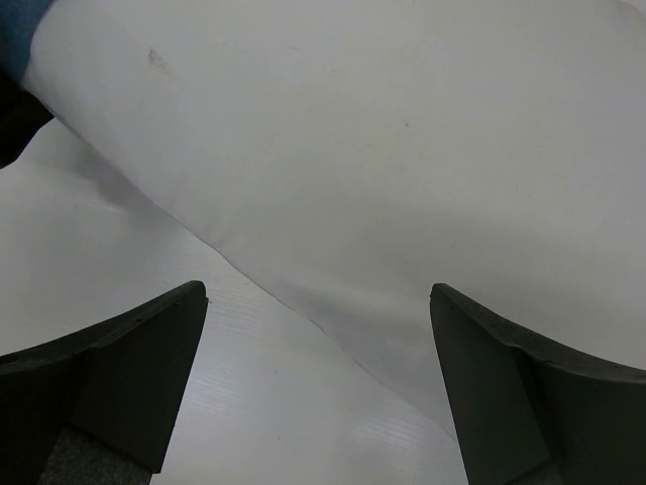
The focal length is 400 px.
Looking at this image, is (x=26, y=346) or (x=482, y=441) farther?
(x=26, y=346)

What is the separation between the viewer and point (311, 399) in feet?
1.20

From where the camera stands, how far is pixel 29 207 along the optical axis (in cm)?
35.7

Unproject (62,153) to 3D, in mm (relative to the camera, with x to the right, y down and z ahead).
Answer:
(-247, -79, 358)

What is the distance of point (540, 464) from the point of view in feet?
0.24

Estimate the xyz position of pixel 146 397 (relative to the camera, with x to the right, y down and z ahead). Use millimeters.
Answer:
(-49, 42, 104)

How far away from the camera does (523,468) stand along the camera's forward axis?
7.8cm

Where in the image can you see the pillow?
[384,152]

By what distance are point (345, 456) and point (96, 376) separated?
340 mm

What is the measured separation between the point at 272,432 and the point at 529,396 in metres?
0.34

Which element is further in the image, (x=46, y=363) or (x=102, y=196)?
(x=102, y=196)

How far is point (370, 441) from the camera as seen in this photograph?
1.208ft

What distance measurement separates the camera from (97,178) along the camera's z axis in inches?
14.13

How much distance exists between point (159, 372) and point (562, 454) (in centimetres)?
9.8

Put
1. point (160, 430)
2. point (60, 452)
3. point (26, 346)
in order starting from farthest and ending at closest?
point (26, 346), point (160, 430), point (60, 452)

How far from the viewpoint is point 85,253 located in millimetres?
359

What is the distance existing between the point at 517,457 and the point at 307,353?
0.979 ft

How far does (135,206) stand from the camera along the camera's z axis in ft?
1.18
